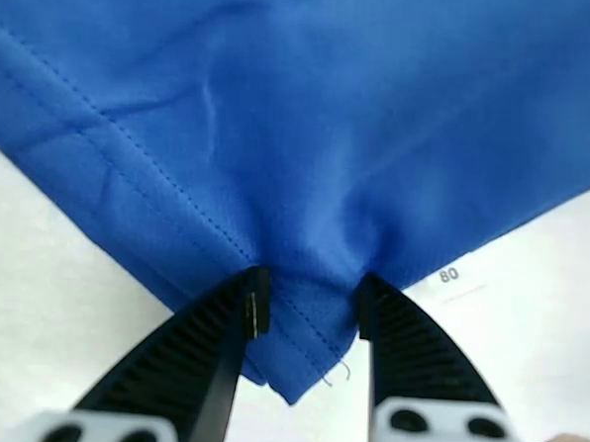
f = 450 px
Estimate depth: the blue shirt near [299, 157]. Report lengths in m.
Its depth is about 0.112 m.
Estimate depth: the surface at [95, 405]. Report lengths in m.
Its depth is about 0.077 m.
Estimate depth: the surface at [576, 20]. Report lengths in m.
Its depth is about 0.097 m.
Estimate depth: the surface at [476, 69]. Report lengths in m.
Its depth is about 0.105 m.
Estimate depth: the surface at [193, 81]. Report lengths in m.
Its depth is about 0.107 m.
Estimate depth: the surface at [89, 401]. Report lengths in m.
Its depth is about 0.078 m.
